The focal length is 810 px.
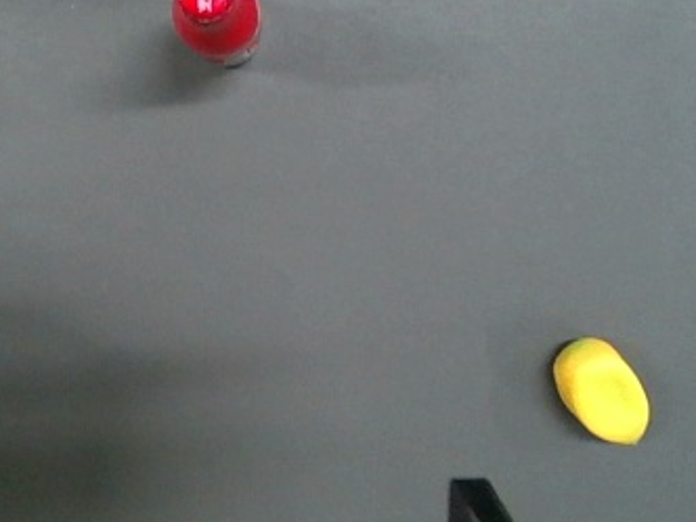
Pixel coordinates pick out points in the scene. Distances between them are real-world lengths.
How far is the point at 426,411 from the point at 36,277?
0.322 meters

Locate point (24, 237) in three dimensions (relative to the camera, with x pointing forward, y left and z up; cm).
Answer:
(59.7, 24.9, 1.7)

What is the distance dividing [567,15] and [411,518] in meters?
0.408

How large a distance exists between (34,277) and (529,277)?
382 millimetres

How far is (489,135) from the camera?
622mm

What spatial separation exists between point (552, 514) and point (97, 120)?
1.556 ft

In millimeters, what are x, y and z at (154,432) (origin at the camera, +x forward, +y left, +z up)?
(633, 154, -136)

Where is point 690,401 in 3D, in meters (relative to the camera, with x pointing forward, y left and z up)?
(0.673, -0.266, -0.109)

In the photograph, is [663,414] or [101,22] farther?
[663,414]

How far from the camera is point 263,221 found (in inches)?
24.19

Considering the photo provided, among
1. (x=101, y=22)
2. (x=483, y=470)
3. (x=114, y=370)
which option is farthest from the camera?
(x=483, y=470)

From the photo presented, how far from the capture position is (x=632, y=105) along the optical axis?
24.78 inches

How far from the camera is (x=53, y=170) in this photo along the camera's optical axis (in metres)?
0.592

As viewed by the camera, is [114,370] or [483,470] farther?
[483,470]

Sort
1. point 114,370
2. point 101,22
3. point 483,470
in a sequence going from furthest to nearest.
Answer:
1. point 483,470
2. point 114,370
3. point 101,22

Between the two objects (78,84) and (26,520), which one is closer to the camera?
(78,84)

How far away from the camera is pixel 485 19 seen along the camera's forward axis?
607mm

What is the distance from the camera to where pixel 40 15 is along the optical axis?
22.51 inches

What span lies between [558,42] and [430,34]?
0.315ft

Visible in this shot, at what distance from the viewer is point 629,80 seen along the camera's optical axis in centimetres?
62.6

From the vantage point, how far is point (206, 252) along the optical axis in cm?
61.4

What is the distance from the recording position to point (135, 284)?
0.612m

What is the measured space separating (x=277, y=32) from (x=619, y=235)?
0.995 ft
